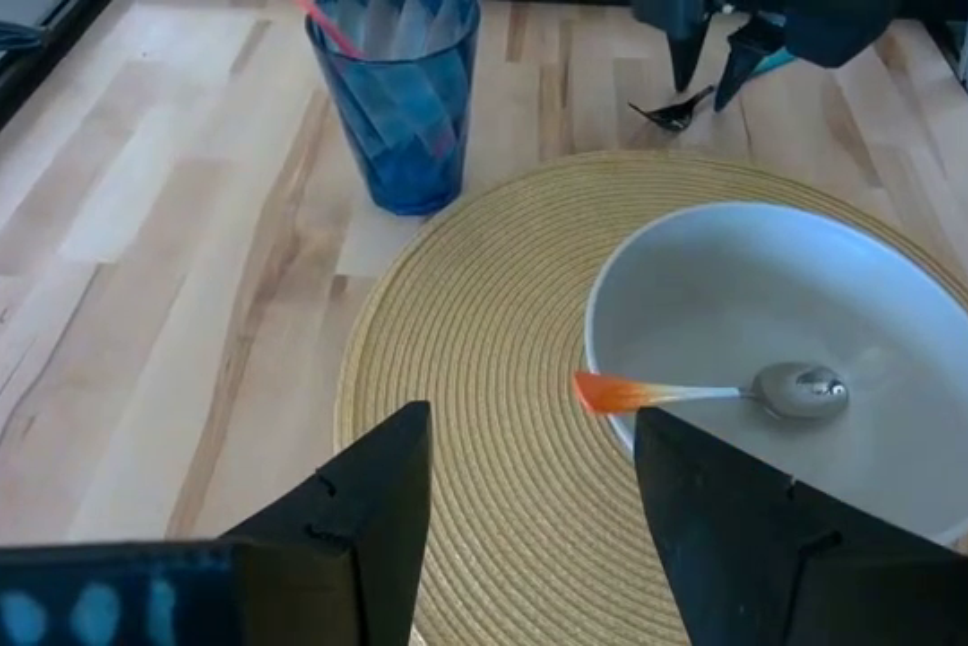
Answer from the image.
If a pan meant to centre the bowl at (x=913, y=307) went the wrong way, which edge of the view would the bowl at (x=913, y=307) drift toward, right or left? Right
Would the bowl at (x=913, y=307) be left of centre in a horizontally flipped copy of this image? Yes
